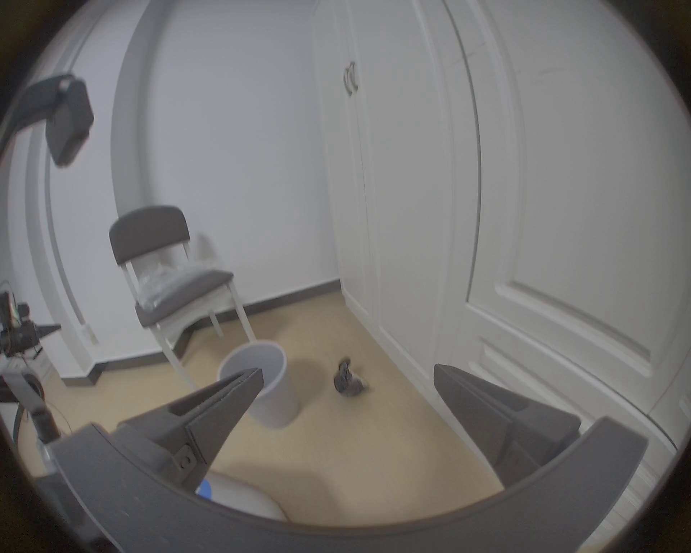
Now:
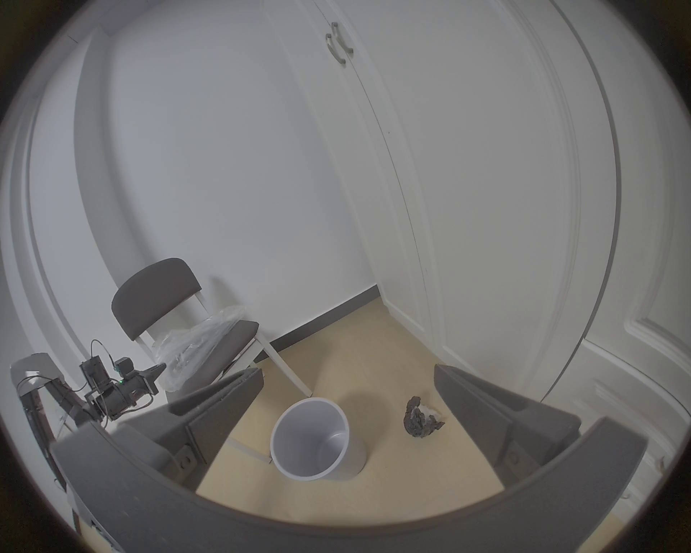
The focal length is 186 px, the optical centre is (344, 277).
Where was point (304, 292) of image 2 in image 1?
[276, 268]
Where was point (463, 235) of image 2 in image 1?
[396, 229]
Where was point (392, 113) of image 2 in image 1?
[370, 139]
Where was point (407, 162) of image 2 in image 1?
[372, 175]
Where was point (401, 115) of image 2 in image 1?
[375, 142]
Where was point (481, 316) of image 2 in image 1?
[405, 294]
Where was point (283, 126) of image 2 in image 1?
[296, 125]
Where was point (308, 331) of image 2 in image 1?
[272, 305]
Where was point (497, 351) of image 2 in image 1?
[415, 324]
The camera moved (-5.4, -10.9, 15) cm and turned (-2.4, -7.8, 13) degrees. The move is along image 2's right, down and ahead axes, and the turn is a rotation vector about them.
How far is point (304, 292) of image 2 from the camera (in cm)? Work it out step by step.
In image 1: (276, 268)
Lens distortion: small
With the camera's turn undone = (276, 268) rotated by (2.4, 7.8, -13) degrees = (302, 273)
Parallax in y = 273 - 292 = -19 px
Pixels from centre = 273 - 277 = -4 px
Depth = (focal length × move down - pixels from centre × move ahead) / parallax = (186 × (-10.9) - (-4) × 15) / (-19) = (-2027.4 - (-60)) / (-19) = -1967.4 / (-19) = 103.5 cm
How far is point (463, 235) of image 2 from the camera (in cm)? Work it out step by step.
In image 1: (396, 229)
Lens distortion: too large to triangulate
Estimated depth ≈ 31.2 cm
